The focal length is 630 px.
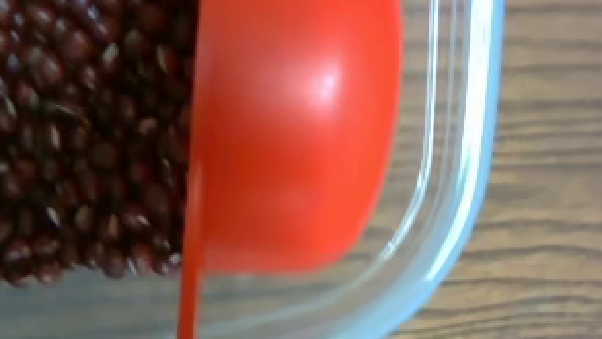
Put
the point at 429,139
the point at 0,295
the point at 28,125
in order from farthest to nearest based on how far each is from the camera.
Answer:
the point at 429,139
the point at 0,295
the point at 28,125

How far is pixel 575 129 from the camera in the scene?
24.3 cm

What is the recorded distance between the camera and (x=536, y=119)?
0.234 m

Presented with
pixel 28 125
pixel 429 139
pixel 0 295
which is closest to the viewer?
pixel 28 125

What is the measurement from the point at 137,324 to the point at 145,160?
6.1 centimetres

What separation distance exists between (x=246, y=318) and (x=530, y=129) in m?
0.119

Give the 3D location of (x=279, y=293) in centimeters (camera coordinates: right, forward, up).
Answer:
(-0.7, 19.4, -3.8)

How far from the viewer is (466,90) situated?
21.6 centimetres

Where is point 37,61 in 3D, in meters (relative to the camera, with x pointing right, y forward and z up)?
(-0.053, 0.124, 0.022)

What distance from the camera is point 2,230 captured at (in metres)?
0.125

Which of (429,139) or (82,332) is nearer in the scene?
(82,332)

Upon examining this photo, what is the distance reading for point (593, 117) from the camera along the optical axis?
0.246 m

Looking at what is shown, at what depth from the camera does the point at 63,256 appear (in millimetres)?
130

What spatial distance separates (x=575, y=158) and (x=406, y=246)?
0.076 metres

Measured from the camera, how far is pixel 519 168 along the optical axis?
23.4 cm

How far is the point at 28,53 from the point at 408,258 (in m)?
0.139

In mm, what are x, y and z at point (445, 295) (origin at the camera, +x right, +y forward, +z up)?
(49, 226, -44)

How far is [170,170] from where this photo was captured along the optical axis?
137mm

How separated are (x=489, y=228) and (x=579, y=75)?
0.062m

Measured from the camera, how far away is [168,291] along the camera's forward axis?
17.7 cm

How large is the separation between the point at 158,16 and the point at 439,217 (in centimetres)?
12.4

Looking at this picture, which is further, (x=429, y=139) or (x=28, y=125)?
(x=429, y=139)
